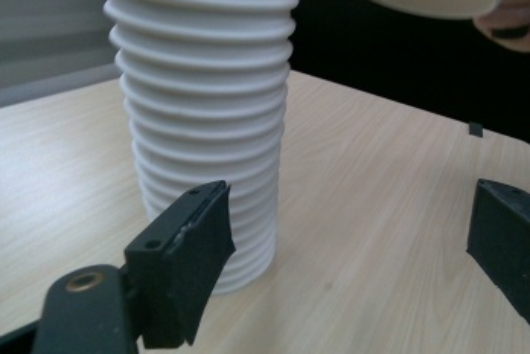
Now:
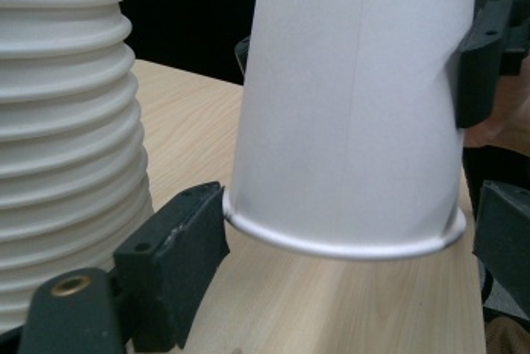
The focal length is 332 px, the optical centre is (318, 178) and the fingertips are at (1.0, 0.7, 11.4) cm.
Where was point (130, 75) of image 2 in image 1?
[284, 85]
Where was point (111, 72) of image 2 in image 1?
[270, 83]
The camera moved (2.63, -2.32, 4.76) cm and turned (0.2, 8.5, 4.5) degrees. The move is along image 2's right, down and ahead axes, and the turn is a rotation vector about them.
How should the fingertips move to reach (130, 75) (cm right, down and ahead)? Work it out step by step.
Same point in image 1: (284, 85)
Lens distortion: small
Corrected for the turn = (284, 85) rotated by (-0.2, -8.5, -4.5) degrees = (226, 89)
Shift in x = 226 - 130 = 96 px
Pixels from centre = 226 - 318 = -92 px
Depth = (focal length * move right - pixels from centre * move ahead) / shift = (332 * 2.63 - (-92) * 4.76) / 96 = (873.16 - (-437.92)) / 96 = 1311.08 / 96 = 13.7 cm
Right of the camera = (x - centre x) * depth / focal length = (130 - 318) * 13.7 / 332 = -7.8 cm
Down from the camera = (y - centre y) * depth / focal length = (75 - 178) * 13.7 / 332 = -4.3 cm
From the fingertips = (right, down, depth) - fingertips = (-7.8, -4.3, 13.7) - (1.0, 0.7, 11.4) = (-8.8, -5.0, 2.3) cm
Between the fingers? no
